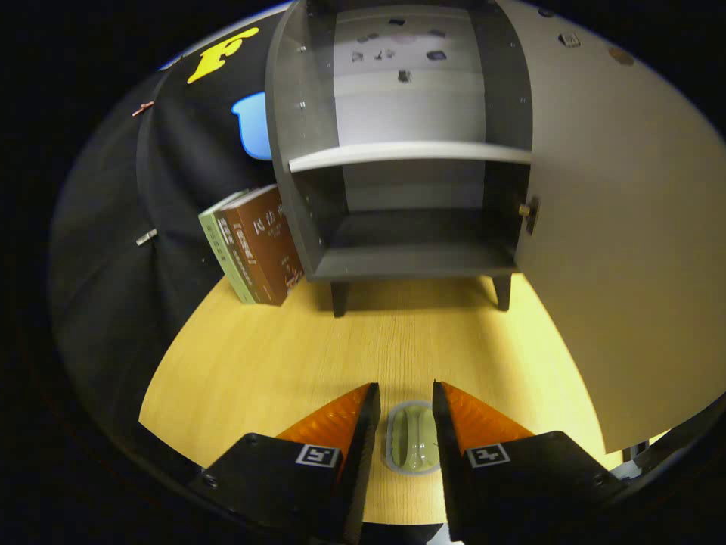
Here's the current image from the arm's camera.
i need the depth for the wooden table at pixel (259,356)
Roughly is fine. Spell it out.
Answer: forty-three centimetres
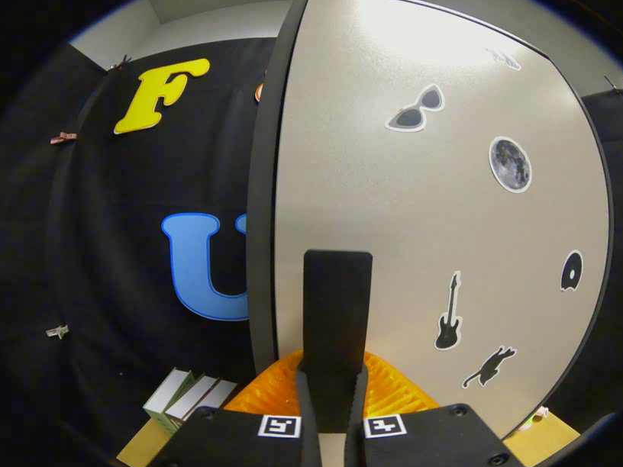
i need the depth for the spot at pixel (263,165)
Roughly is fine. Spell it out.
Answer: fourteen centimetres
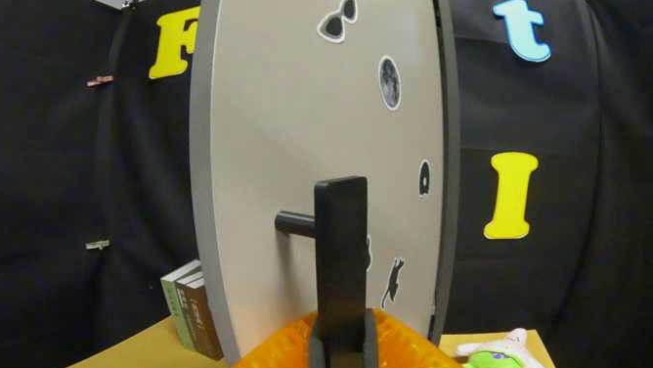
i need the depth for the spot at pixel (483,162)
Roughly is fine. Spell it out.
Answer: ninety-three centimetres
